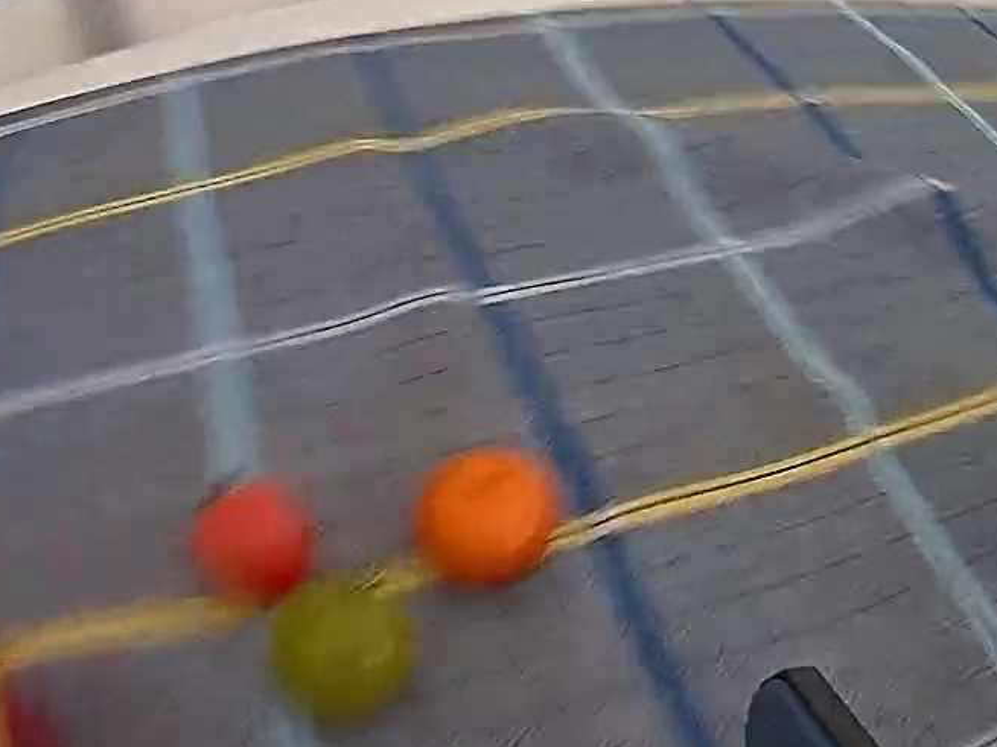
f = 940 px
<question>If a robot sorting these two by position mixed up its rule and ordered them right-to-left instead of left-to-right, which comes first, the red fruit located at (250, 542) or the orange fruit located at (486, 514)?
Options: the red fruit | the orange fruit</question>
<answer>the orange fruit</answer>
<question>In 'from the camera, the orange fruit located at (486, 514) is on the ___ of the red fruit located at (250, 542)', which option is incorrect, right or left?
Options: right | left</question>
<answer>left</answer>
